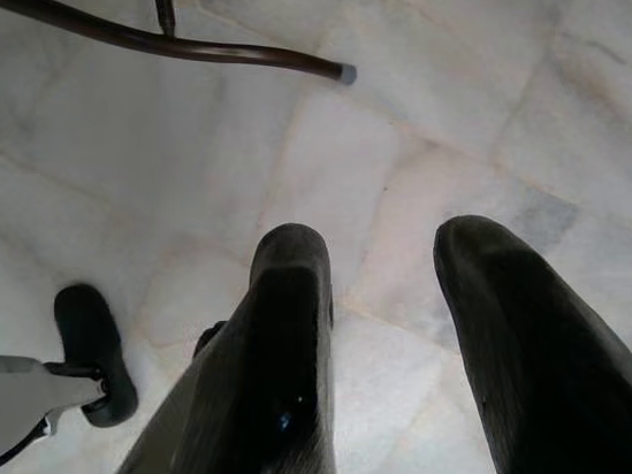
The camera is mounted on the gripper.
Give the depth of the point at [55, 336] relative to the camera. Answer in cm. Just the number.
64.5
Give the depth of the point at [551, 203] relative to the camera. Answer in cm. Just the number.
62.6
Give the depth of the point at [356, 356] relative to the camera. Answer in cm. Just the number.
63.7
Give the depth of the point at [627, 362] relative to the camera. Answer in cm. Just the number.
6.1
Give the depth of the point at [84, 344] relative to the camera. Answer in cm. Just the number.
60.7
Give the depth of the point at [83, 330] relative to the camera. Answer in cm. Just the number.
60.7
